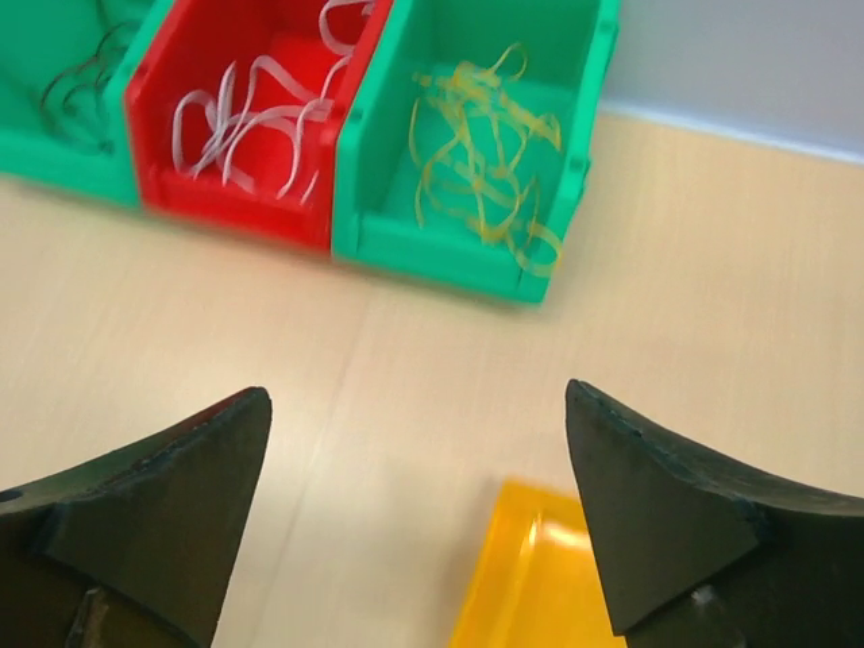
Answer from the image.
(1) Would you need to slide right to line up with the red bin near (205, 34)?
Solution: No
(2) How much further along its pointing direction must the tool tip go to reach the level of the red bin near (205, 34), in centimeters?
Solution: 25.4 cm
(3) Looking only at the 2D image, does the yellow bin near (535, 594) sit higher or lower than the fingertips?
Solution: Lower
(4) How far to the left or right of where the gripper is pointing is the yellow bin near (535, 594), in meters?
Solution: 0.056 m right
